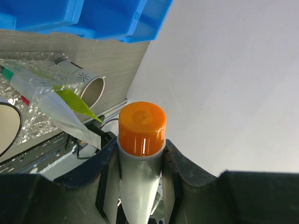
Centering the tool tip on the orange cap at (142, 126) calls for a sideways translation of 0.2 cm to the right.
